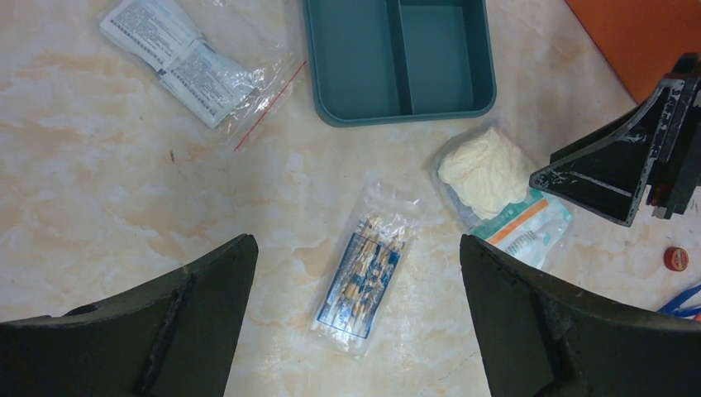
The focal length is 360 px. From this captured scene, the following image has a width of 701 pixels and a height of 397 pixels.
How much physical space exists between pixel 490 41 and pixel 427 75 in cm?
7.7

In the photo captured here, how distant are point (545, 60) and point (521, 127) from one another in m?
0.075

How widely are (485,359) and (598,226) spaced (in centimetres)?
31.6

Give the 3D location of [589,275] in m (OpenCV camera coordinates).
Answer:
(0.235, 0.078, 0.357)

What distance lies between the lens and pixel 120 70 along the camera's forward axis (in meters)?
0.253

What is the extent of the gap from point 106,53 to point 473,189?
304 mm

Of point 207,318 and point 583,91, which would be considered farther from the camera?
point 583,91

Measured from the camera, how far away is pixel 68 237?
242 millimetres

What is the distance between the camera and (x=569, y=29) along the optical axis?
357mm

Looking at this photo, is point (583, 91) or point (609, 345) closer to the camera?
point (609, 345)

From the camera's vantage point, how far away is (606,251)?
363mm

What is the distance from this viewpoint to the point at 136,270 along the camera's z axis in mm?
253

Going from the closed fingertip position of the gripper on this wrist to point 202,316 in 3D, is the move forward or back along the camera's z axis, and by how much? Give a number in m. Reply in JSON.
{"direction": "back", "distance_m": 0.051}

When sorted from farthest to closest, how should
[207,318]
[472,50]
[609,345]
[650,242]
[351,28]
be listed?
[650,242] → [472,50] → [351,28] → [207,318] → [609,345]

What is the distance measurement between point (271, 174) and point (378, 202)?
90mm

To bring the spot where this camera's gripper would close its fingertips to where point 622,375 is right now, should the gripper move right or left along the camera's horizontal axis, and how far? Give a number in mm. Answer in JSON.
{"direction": "right", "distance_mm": 44}

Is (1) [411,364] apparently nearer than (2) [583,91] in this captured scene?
Yes

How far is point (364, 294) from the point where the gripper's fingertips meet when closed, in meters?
0.149

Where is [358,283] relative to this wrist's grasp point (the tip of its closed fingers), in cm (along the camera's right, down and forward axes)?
(0.2, 4.8, 13.6)

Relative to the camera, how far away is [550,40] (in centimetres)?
35.1

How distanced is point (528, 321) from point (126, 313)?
0.091m

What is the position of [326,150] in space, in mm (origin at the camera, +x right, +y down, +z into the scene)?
(-25, -39, 290)

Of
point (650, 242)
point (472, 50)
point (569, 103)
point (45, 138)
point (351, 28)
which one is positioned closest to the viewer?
point (45, 138)

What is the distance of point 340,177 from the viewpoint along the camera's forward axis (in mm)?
293

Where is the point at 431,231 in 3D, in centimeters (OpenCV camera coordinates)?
(6.5, 2.8, 31.3)

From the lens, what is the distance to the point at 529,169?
1.076 ft

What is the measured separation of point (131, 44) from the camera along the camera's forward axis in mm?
246
